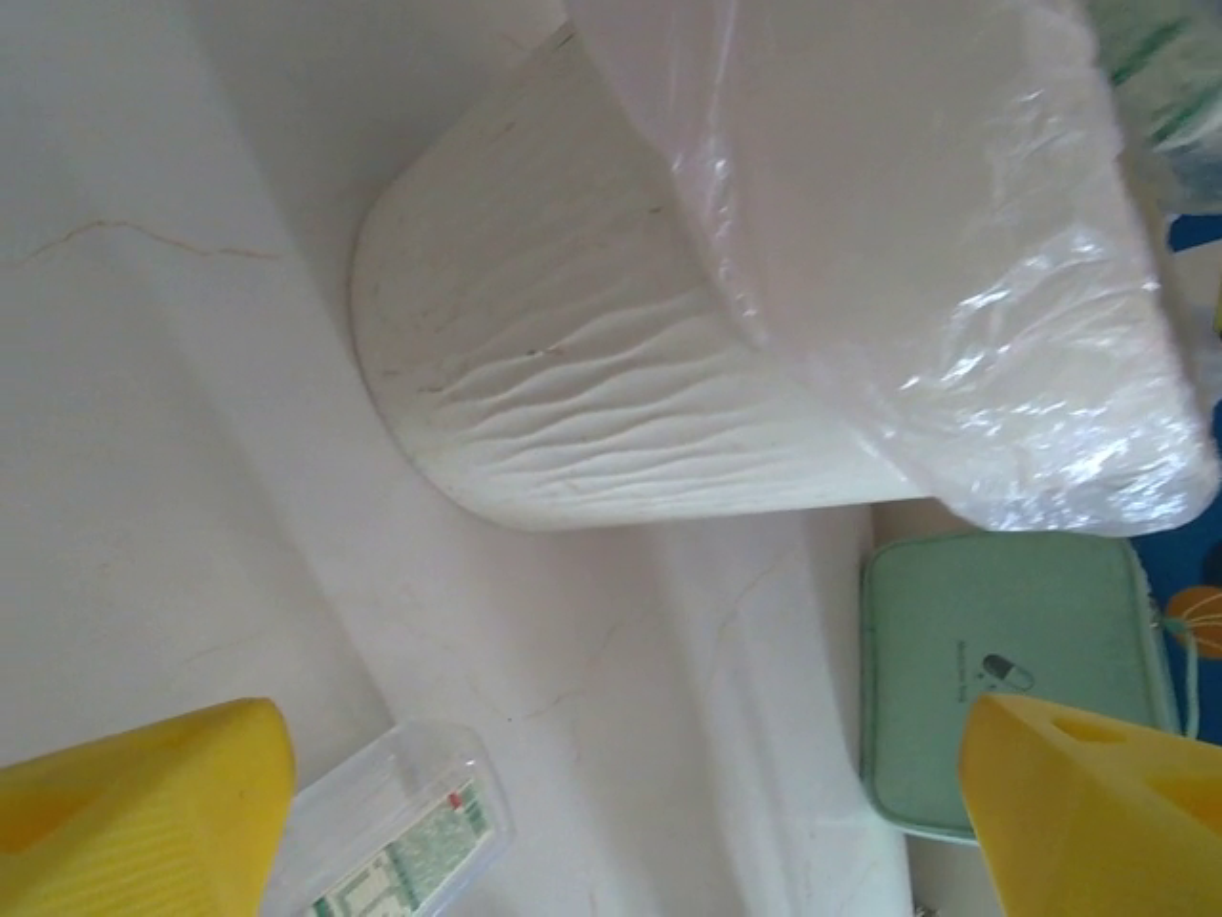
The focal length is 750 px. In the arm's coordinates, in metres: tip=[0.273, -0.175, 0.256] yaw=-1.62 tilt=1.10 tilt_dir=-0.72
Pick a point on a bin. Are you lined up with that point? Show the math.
Bin: pixel (573, 383)
Spot straight below the gripper: (55, 727)
Error right in the picture ≈ 0.103 m
Error up in the picture ≈ 0.116 m
Picture right, in the arm's axes = (cos(yaw), sin(yaw)) = (cos(-1.62), sin(-1.62)) = (-0.049, -0.999)
Picture up, in the arm's axes = (-sin(yaw), cos(yaw)) = (0.999, -0.049)
Move = error right * picture right + error up * picture up = 0.103 * (-0.049, -0.999) + 0.116 * (0.999, -0.049) = (0.111, -0.109) m
Target = tip + move = (0.273, -0.175) + (0.111, -0.109) = (0.384, -0.284) m
Distance to move = sqrt(0.111^2 + (-0.109)^2) = 0.156 m
Lined up (within 0.02 m)? 0.156 >= 0.02, so no
